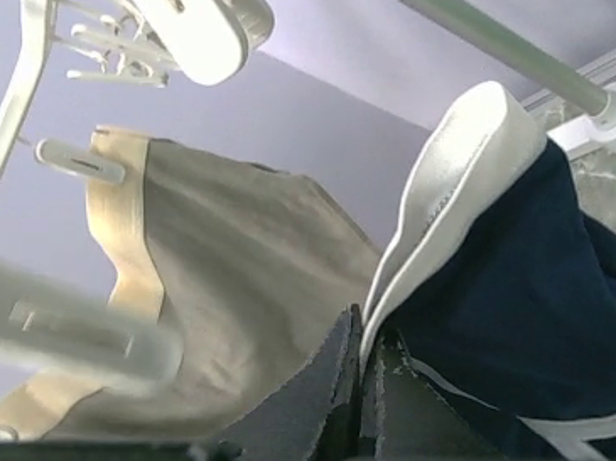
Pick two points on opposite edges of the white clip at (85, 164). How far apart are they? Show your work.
True size ≈ 5.4 cm
Edges: (34, 148), (123, 176)
Size in pixels = √((123 − 34)² + (176 − 148)²) = 93 px
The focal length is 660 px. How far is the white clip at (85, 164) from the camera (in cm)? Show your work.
Distance = focal length × true size / size in pixels = 660 × 5.4 / 93 = 38.3 cm
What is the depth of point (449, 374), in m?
0.159
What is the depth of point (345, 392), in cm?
9.8
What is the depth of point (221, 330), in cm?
46.3
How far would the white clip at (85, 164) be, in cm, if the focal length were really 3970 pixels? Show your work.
Distance = focal length × true size / size in pixels = 3970 × 5.4 / 93 = 230.5 cm
